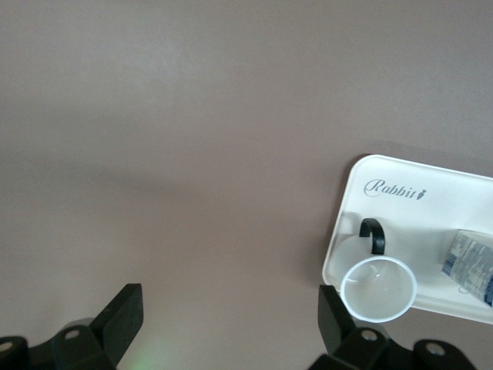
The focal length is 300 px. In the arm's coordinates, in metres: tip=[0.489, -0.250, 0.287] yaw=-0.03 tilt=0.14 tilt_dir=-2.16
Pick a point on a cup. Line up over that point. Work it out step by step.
Cup: pixel (379, 287)
Where the gripper would land: (256, 188)
Error right in the picture ≈ 0.187 m
Error up in the picture ≈ -0.151 m
Picture right, in the arm's axes = (cos(yaw), sin(yaw)) = (cos(-0.03), sin(-0.03)) = (1.000, -0.030)
Picture up, in the arm's axes = (-sin(yaw), cos(yaw)) = (0.030, 1.000)
Move = error right * picture right + error up * picture up = 0.187 * (1.000, -0.030) + (-0.151) * (0.030, 1.000) = (0.182, -0.157) m
New position = tip + move = (0.489, -0.250) + (0.182, -0.157) = (0.671, -0.407) m
Length of the move = sqrt(0.182^2 + (-0.157)^2) = 0.240 m
Lined up before moving (within 0.02 m)? 0.240 >= 0.02, so no
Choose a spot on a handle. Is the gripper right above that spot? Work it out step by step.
Handle: pixel (370, 225)
Where the gripper would land: (256, 188)
Error right in the picture ≈ 0.153 m
Error up in the picture ≈ -0.038 m
Picture right, in the arm's axes = (cos(yaw), sin(yaw)) = (cos(-0.03), sin(-0.03)) = (1.000, -0.030)
Picture up, in the arm's axes = (-sin(yaw), cos(yaw)) = (0.030, 1.000)
Move = error right * picture right + error up * picture up = 0.153 * (1.000, -0.030) + (-0.038) * (0.030, 1.000) = (0.152, -0.043) m
New position = tip + move = (0.489, -0.250) + (0.152, -0.043) = (0.641, -0.293) m
Length of the move = sqrt(0.152^2 + (-0.043)^2) = 0.158 m
Lined up (within 0.02 m)? 0.158 >= 0.02, so no
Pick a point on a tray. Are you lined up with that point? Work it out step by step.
Tray: pixel (421, 203)
Where the gripper would land: (256, 188)
Error right in the picture ≈ 0.243 m
Error up in the picture ≈ -0.023 m
Picture right, in the arm's axes = (cos(yaw), sin(yaw)) = (cos(-0.03), sin(-0.03)) = (1.000, -0.030)
Picture up, in the arm's axes = (-sin(yaw), cos(yaw)) = (0.030, 1.000)
Move = error right * picture right + error up * picture up = 0.243 * (1.000, -0.030) + (-0.023) * (0.030, 1.000) = (0.242, -0.030) m
New position = tip + move = (0.489, -0.250) + (0.242, -0.030) = (0.731, -0.280) m
Length of the move = sqrt(0.242^2 + (-0.030)^2) = 0.244 m
Lined up (within 0.02 m)? 0.244 >= 0.02, so no
